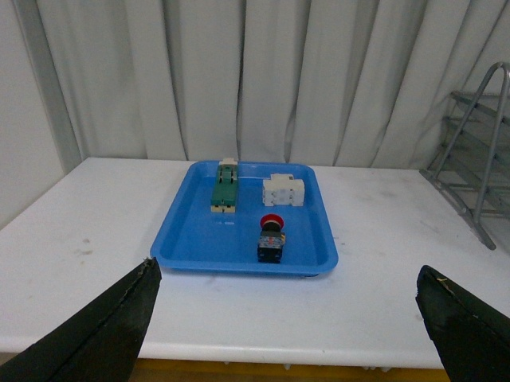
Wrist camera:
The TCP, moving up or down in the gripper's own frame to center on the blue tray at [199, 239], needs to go 25 centimetres down.
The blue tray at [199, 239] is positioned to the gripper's left.
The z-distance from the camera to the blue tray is 52 centimetres.
